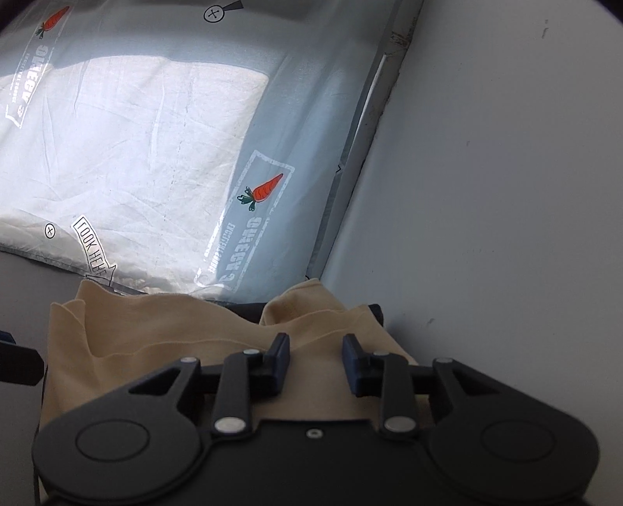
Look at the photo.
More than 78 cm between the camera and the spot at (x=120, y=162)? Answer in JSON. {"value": false}
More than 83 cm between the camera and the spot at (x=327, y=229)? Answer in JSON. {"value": false}
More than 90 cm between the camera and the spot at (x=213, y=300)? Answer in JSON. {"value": false}
